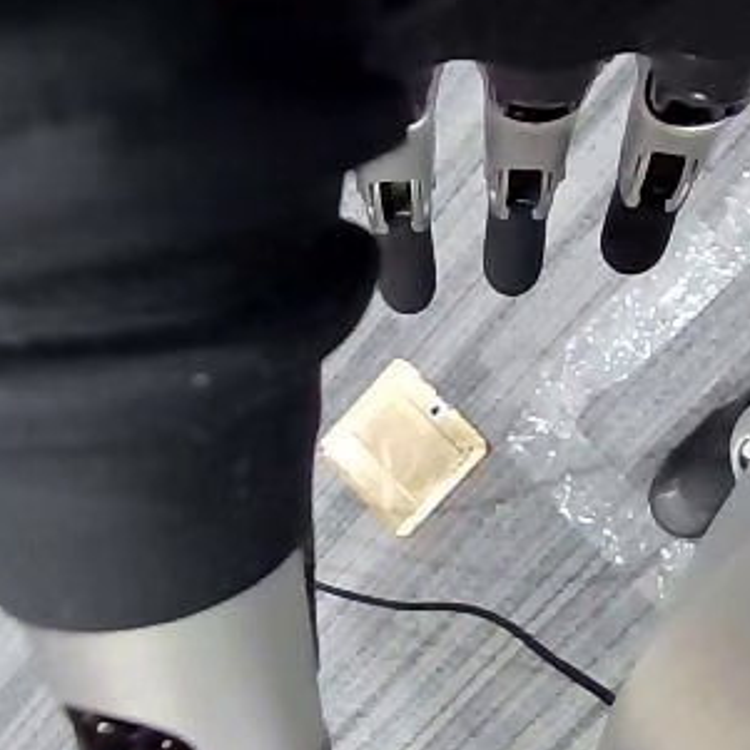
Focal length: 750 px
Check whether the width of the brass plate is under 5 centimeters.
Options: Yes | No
No
